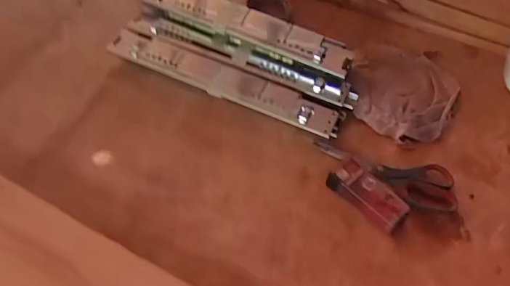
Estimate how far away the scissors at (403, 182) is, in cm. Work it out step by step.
Edges: (320, 149), (453, 176)
Actual size across the view ≈ 18.3 cm
Size in pixels = √((453 − 320)² + (176 − 149)²) = 136 px
Focal length ≈ 430 px
Distance from the camera = focal length × actual size / size in pixels = 430 × 18.3 / 136 = 57.9 cm
